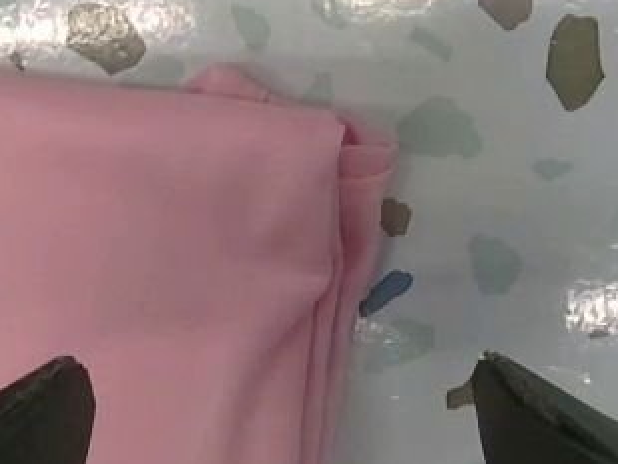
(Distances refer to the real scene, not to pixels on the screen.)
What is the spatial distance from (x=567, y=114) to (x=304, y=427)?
0.097 m

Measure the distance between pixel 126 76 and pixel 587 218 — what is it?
0.117 metres

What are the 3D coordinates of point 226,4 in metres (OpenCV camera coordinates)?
(-0.020, -0.054, 0.190)

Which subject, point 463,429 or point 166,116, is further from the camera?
point 463,429

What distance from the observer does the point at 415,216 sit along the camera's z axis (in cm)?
19.3

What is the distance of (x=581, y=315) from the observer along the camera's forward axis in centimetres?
19.1

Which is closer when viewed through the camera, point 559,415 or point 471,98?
point 559,415

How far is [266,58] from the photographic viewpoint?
0.191 m

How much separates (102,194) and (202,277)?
0.030 meters

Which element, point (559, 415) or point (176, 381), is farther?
point (176, 381)

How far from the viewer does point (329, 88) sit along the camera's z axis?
0.190m

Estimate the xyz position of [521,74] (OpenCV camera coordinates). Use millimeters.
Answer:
(48, -36, 182)

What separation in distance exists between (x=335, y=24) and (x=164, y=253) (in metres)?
0.067

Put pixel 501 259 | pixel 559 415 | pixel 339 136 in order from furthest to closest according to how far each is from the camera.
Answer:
pixel 501 259
pixel 339 136
pixel 559 415

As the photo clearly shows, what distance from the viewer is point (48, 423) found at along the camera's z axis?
0.120 m

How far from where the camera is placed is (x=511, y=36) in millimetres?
180

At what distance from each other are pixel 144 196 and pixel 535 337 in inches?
3.96

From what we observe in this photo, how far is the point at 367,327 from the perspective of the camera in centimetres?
20.2

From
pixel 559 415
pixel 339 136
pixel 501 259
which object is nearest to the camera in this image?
pixel 559 415

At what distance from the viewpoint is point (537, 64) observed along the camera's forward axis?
0.181 metres

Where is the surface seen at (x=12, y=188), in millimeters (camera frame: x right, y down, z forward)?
(-70, -10, 185)

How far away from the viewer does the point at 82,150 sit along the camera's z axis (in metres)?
0.178
